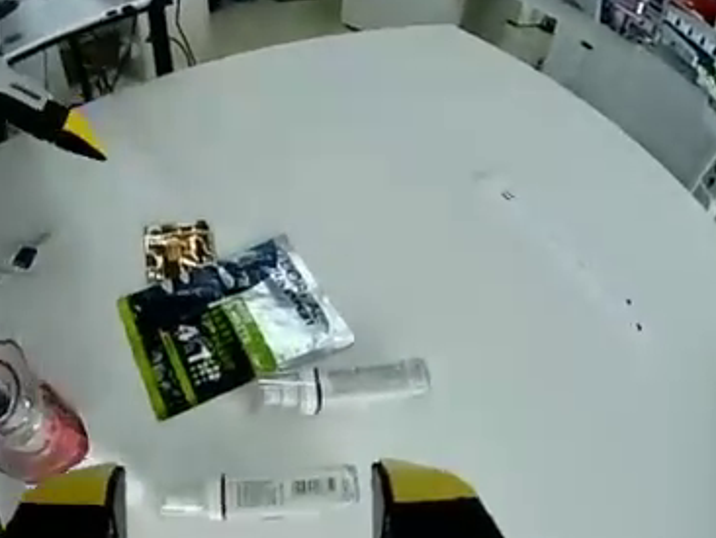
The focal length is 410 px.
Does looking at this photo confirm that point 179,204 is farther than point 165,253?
Yes

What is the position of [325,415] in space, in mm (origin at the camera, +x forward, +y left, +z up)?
(274, 19, -102)

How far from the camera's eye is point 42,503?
65 mm

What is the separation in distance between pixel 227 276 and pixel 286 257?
0.180ft

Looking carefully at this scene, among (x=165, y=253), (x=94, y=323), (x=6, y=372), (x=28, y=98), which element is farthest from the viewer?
(x=165, y=253)

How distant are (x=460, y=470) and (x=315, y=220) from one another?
0.839 ft

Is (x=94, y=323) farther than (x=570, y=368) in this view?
No

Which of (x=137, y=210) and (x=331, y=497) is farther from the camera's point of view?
(x=137, y=210)

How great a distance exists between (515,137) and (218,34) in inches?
101.73

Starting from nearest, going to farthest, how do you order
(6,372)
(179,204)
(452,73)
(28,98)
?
1. (6,372)
2. (28,98)
3. (179,204)
4. (452,73)

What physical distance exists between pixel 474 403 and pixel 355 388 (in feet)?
0.349

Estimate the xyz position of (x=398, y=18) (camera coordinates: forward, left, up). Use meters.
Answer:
(2.440, -0.371, 1.684)

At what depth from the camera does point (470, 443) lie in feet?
0.928

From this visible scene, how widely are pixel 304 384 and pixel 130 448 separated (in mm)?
128

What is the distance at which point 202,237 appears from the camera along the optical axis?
35.1 centimetres

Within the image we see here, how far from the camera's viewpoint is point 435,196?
17.73 inches

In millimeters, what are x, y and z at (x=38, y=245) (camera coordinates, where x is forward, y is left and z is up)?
(309, 303, 26)

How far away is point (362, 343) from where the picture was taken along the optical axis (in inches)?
12.50

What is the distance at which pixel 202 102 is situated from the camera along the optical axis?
0.501 m

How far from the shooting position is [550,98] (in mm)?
750

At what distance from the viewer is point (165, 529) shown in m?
0.200

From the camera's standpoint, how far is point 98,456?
0.705ft

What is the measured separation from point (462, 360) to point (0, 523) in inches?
14.89
